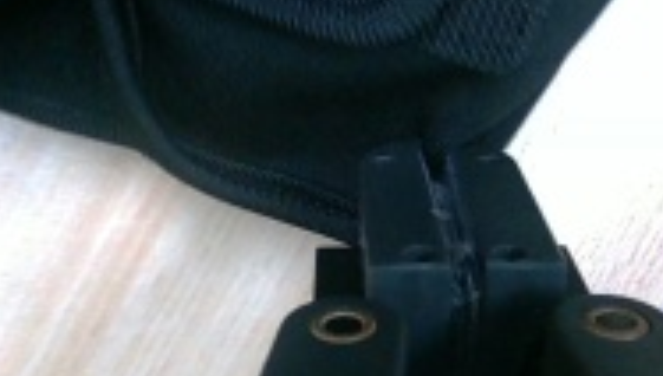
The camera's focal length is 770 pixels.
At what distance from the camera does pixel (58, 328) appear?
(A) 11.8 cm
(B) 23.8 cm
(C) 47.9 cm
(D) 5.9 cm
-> (A) 11.8 cm
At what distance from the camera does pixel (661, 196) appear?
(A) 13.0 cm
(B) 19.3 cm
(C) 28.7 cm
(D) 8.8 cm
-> (A) 13.0 cm
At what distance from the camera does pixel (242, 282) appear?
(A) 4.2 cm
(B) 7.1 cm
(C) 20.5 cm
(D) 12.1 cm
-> (D) 12.1 cm
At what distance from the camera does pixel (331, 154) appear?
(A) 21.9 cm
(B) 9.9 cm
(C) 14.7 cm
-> (B) 9.9 cm
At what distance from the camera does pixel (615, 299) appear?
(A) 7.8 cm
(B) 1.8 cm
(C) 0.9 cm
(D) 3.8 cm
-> (A) 7.8 cm
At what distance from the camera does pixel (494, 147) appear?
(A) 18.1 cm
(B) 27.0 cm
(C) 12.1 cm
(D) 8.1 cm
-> (C) 12.1 cm
